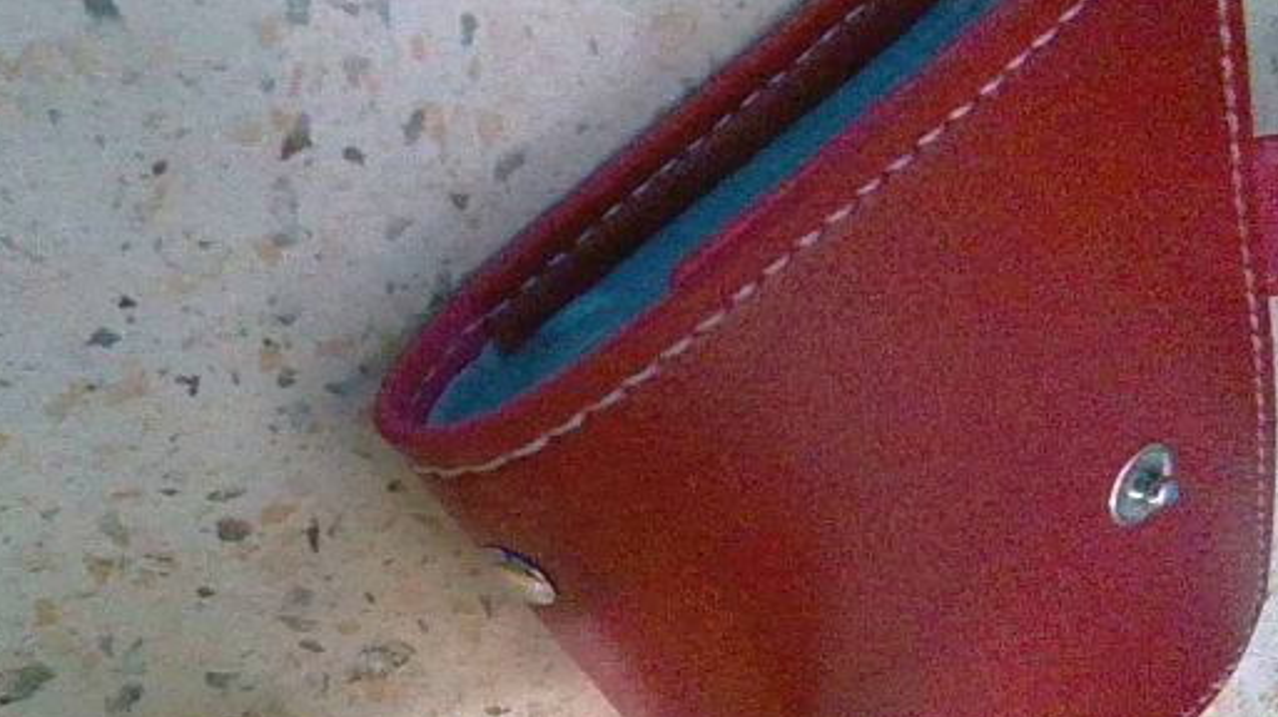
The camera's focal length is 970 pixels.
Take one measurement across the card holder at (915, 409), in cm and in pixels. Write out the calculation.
Real size ≈ 7.6 cm
Edge pixels: (609, 695), (1254, 150)
Size in pixels = sqrt((1254 - 609)^2 + (695 - 150)^2) = 844 px
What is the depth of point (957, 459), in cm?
8.4
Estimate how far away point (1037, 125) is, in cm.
7.5
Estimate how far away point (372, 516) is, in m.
0.085
